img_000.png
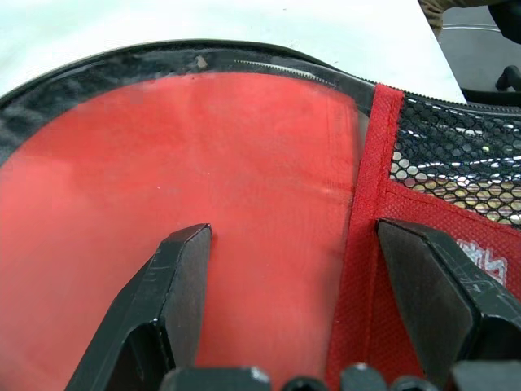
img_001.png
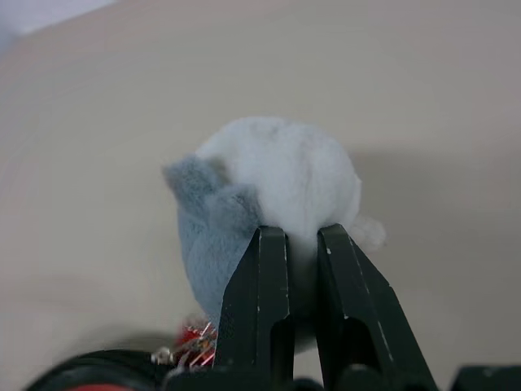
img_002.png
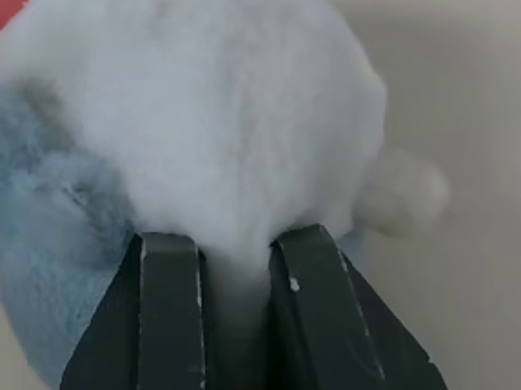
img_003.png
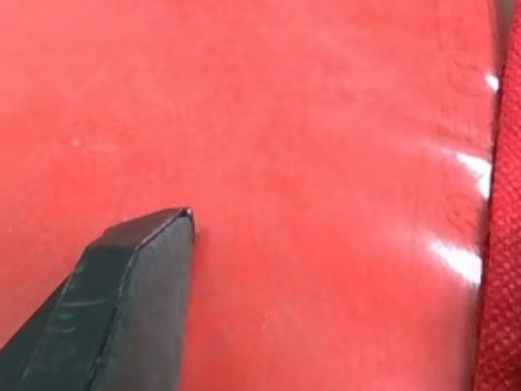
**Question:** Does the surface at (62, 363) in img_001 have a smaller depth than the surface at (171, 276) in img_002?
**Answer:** no

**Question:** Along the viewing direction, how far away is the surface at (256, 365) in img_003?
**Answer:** approx. 0.100 m

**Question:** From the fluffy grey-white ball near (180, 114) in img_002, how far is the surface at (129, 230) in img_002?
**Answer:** approx. 0.015 m

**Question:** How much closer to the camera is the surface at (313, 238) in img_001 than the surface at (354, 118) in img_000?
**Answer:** 0.047 m

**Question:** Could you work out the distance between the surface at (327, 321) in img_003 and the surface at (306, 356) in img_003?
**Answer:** approx. 0.006 m

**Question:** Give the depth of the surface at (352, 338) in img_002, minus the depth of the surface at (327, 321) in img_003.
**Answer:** -0.030 m

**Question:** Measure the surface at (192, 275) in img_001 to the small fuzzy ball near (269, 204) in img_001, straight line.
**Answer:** approx. 0.040 m

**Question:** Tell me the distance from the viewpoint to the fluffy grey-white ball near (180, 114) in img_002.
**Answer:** approx. 0.087 m

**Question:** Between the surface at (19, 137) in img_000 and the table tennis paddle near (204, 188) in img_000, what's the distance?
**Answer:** approx. 0.082 m

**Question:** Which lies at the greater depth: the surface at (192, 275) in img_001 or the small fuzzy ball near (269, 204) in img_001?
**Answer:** the surface at (192, 275) in img_001

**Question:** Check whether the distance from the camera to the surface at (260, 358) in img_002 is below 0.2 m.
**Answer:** yes

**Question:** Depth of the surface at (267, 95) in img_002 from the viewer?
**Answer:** approx. 0.089 m

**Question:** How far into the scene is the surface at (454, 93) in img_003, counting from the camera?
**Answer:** approx. 0.117 m

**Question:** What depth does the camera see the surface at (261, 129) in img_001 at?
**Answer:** approx. 0.105 m

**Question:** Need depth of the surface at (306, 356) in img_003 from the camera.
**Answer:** approx. 0.100 m

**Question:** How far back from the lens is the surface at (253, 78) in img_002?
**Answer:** approx. 0.089 m

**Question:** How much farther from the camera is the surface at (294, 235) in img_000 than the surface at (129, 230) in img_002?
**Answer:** 0.022 m

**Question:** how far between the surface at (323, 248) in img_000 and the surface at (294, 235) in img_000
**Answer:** approx. 0.010 m

